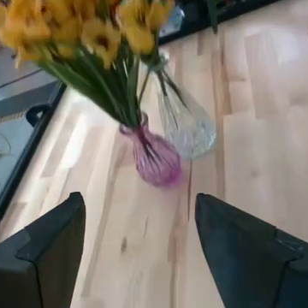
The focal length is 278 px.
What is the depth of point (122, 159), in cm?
46.3
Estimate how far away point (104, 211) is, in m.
0.411
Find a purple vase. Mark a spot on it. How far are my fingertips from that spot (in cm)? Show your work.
Where the fingertips would meet: pixel (142, 205), depth ≈ 11.0 cm
Purple vase: pixel (156, 158), depth ≈ 34.8 cm
Ahead = object depth - fingertip depth = 34.8 - 11.0 = 23.8 cm
Right of the fingertips ≈ 4.1 cm
Down from the fingertips ≈ -1.6 cm
Straight-line distance = sqrt(ahead^2 + right^2 + down^2) = sqrt(23.8^2 + 4.1^2 + (-1.6)^2) = 24.2 cm
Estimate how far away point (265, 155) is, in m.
0.339
